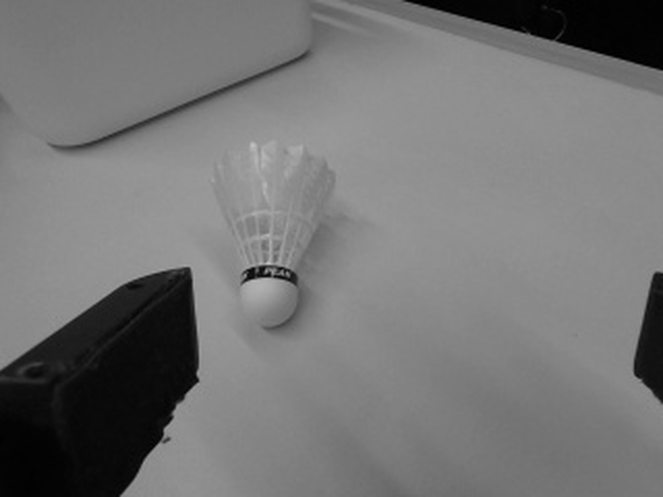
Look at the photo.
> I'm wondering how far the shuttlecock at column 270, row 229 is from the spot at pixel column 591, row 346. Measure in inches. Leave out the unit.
5.8
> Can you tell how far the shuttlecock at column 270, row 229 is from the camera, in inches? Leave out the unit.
8.1
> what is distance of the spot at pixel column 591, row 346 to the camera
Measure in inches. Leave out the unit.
7.0
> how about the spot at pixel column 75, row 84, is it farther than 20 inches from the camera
no
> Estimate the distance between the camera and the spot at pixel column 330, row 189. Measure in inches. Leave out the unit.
9.0
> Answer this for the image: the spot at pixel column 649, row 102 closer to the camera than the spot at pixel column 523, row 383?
no
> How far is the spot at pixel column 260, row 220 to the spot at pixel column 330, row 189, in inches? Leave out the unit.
1.7
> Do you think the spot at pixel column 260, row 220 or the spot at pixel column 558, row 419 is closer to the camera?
spot at pixel column 558, row 419
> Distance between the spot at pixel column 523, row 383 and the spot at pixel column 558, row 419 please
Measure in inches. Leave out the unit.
0.7
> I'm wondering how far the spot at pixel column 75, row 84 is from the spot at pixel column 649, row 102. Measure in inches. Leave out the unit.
15.4
